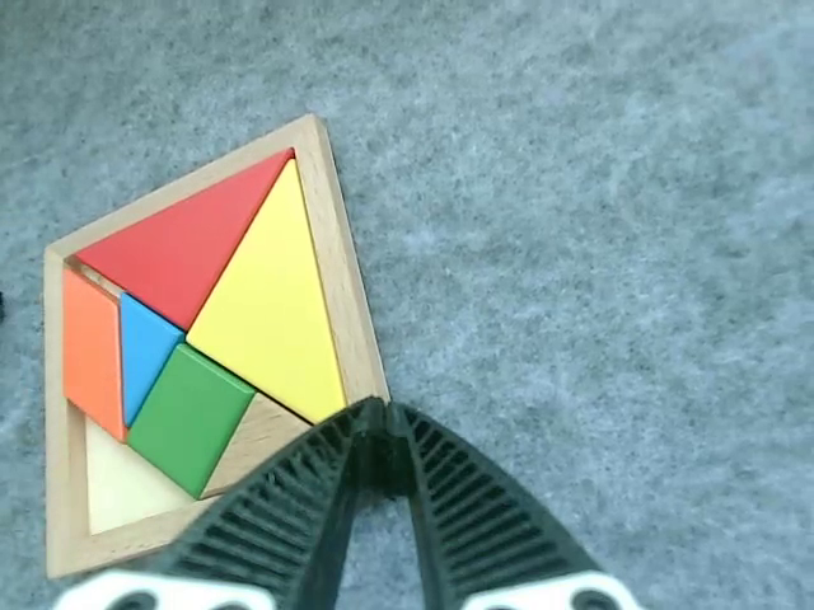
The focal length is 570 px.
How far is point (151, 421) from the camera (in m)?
0.174
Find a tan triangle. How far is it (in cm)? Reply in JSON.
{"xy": [267, 428], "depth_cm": 15.9}
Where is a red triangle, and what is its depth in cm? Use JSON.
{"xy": [168, 259], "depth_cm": 19.0}
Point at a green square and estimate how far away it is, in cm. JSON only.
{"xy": [196, 403], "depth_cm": 17.0}
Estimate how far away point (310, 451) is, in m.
0.112
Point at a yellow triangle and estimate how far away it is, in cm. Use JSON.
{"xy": [261, 324], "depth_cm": 17.0}
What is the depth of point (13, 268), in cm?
23.2
